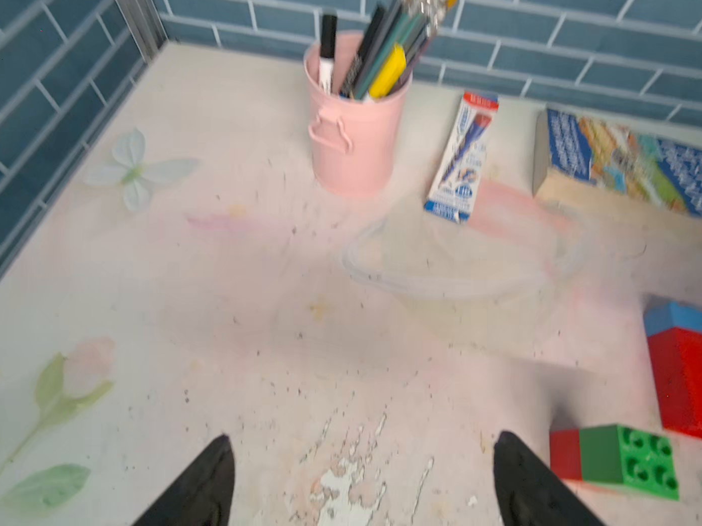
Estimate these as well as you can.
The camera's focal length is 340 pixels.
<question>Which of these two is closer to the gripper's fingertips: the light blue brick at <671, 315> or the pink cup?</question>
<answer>The pink cup</answer>
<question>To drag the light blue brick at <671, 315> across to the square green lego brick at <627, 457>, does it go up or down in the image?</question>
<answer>Down</answer>
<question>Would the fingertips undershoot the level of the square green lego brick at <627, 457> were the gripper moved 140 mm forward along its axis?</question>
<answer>No</answer>
